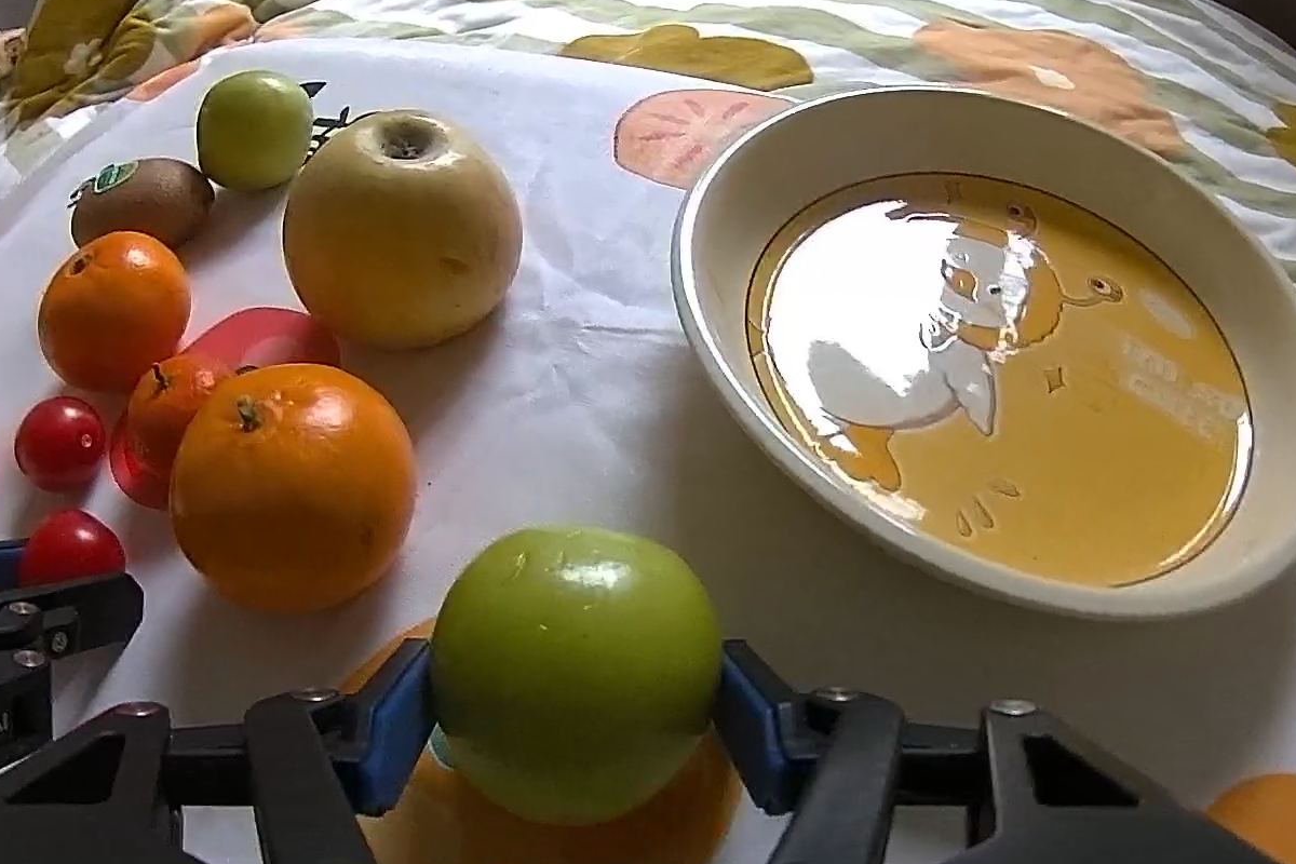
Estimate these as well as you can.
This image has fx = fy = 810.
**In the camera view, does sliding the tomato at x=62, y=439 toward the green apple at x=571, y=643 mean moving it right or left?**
Right

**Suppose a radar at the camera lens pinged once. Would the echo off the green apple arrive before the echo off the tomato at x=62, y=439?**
Yes

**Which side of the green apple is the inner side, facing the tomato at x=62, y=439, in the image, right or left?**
Left

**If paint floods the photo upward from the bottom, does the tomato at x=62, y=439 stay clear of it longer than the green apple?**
Yes

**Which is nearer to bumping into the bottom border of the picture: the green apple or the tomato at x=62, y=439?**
The green apple

